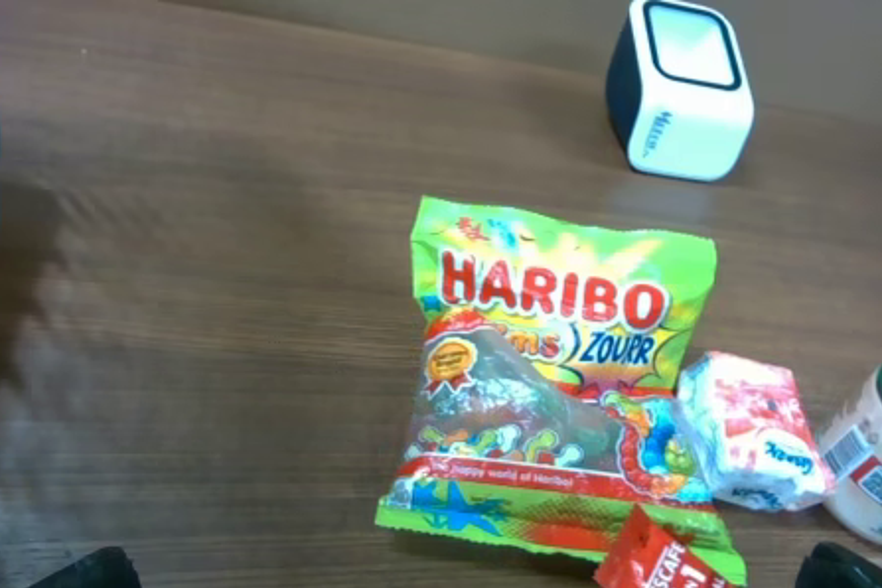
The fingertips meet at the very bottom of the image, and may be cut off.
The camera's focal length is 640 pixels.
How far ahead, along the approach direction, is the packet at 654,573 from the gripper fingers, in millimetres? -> ~100 mm.
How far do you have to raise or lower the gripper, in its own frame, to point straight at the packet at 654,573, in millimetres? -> 97 mm down.
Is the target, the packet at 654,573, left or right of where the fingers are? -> Right.
